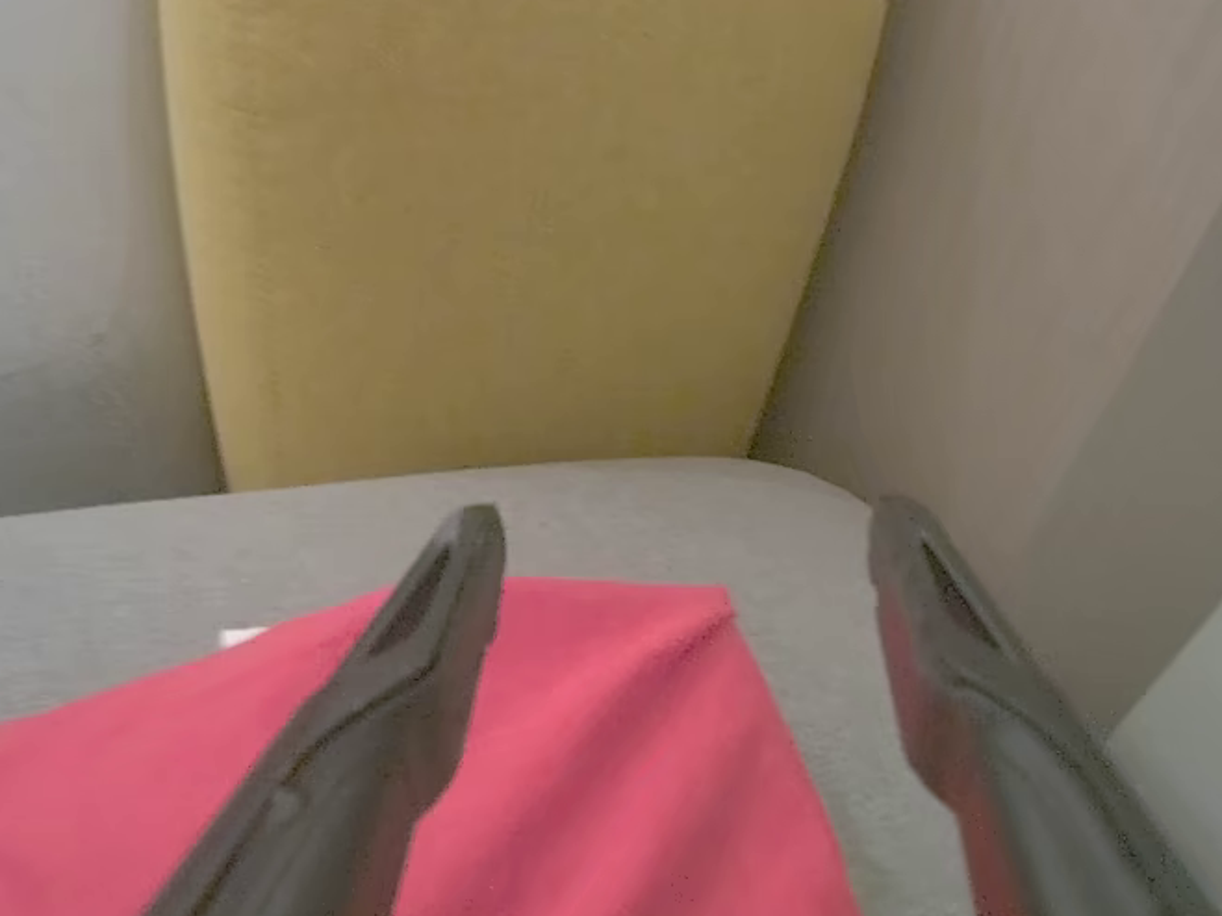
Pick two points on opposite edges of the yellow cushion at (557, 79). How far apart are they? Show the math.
Actual size ~ 30.9 cm
Edges: (167, 105), (877, 58)
Size in pixels = sqrt((877 - 167)**2 + (105 - 58)**2) = 712 px
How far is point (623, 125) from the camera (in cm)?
38.4
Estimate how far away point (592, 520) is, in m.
0.377
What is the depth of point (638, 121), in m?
0.386
